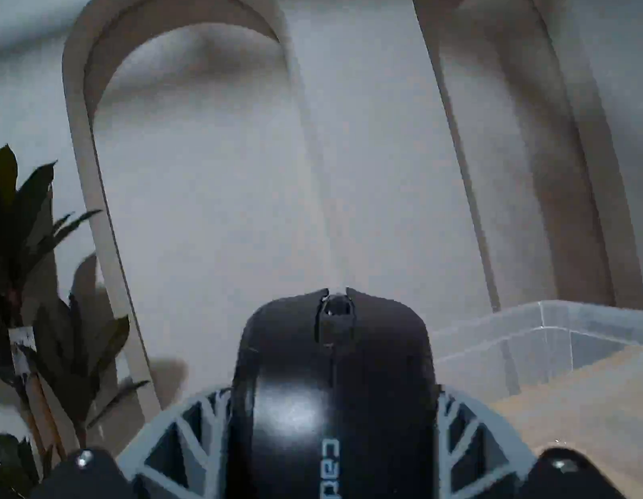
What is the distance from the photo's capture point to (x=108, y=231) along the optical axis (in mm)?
1376

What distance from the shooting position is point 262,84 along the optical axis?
1.54 m

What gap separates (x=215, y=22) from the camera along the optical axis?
1538 mm

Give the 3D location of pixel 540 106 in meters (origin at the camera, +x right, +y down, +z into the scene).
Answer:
(1.038, -0.690, 1.761)

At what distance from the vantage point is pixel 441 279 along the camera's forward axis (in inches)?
56.24

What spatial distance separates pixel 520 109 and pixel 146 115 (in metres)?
1.62

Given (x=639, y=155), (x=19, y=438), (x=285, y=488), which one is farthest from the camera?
(x=639, y=155)

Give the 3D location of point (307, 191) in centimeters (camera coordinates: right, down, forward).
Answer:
(-5.6, -23.0, 153.7)

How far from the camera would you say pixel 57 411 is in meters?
1.06

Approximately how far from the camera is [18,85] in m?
1.22

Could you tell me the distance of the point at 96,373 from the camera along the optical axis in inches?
43.94

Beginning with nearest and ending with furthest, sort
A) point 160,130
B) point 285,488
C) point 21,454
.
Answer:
point 285,488 < point 21,454 < point 160,130

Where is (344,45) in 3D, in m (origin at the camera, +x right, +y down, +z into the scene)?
(0.080, -0.747, 1.418)

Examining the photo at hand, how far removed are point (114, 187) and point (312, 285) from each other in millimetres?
839

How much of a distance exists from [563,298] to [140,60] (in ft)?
6.88

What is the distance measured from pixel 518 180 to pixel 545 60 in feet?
2.14

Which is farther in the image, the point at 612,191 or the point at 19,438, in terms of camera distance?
the point at 612,191

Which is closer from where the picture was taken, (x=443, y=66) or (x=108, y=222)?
(x=108, y=222)

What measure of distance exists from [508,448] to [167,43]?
1.79 m

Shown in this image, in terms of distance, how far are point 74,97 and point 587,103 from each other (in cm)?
216.7

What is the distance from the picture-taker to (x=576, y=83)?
1.73m

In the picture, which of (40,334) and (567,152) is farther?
(567,152)

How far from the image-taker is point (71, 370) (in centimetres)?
106.5
